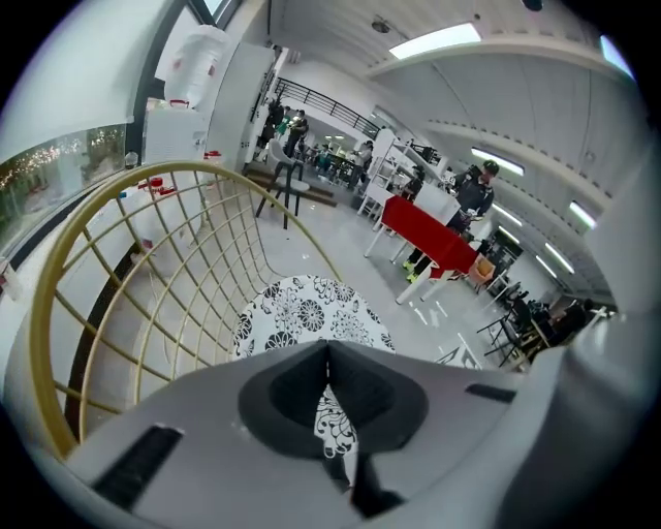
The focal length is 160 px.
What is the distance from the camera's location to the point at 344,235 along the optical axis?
6.880 ft

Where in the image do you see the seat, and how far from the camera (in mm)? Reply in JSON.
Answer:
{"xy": [305, 309], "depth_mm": 391}

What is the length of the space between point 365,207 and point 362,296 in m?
3.03

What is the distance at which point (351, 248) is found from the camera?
6.162 feet

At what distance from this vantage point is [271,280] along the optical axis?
3.294ft

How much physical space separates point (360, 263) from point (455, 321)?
149.9 cm

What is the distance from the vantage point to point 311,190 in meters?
2.94

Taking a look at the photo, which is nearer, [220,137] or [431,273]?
[431,273]

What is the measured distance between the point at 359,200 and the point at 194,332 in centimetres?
396.5

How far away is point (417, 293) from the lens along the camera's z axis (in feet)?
5.67

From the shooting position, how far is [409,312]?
1369 mm

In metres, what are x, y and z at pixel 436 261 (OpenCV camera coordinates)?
(0.811, -0.023, 1.034)

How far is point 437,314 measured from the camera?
1554 mm

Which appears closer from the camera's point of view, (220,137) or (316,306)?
(316,306)

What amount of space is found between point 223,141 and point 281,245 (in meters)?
1.46

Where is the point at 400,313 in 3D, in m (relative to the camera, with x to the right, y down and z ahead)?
(0.648, 0.438, 1.297)

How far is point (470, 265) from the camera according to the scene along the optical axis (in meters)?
1.26
